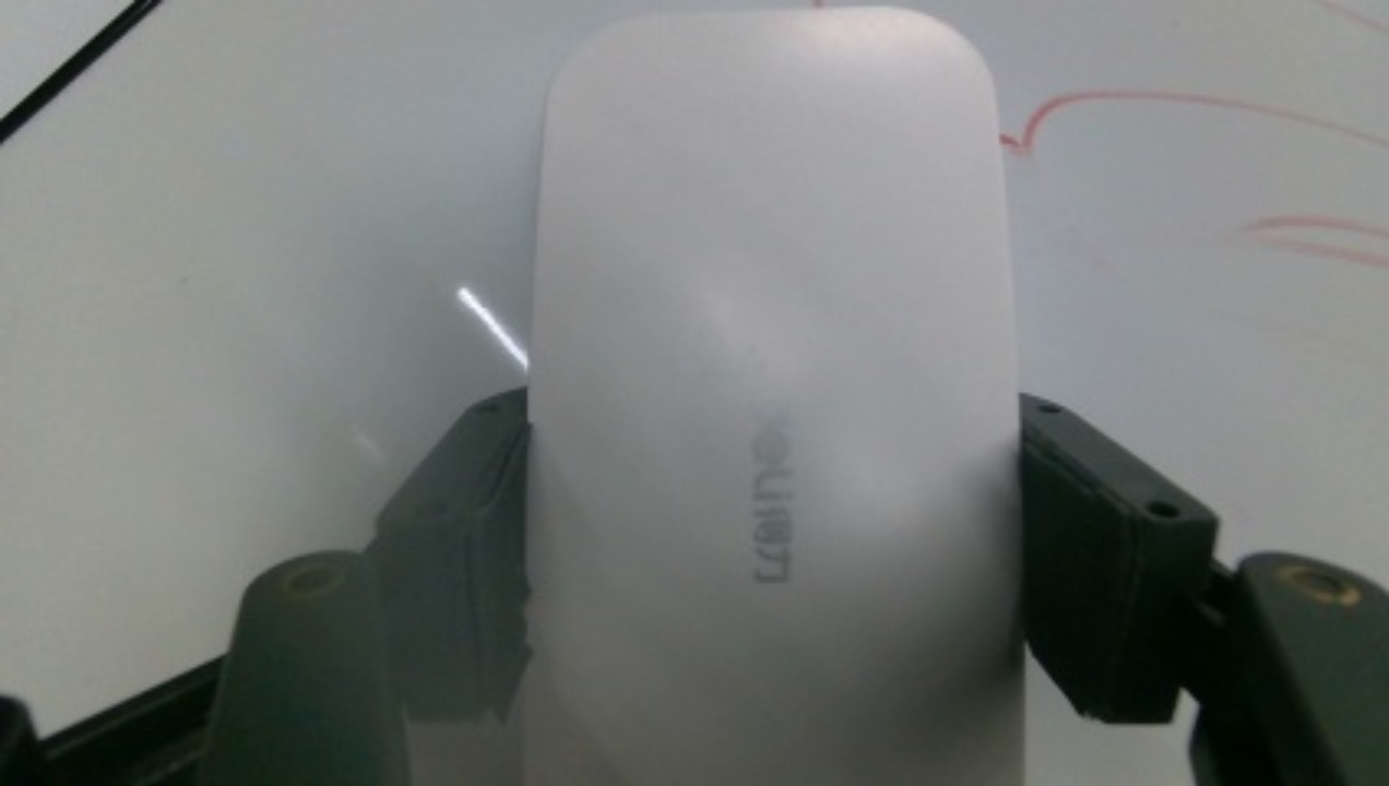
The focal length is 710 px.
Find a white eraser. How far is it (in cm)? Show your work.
Position in the image: (774, 483)
Edges: (532, 397), (1017, 397)
Apparent span = 1017 - 532 = 485 px
Real span ≈ 5.8 cm
Depth = focal length · real span / apparent span = 710 · 5.8 / 485 = 8.5 cm
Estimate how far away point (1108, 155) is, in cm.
12.4
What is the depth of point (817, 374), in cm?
8.5
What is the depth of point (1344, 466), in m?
0.117
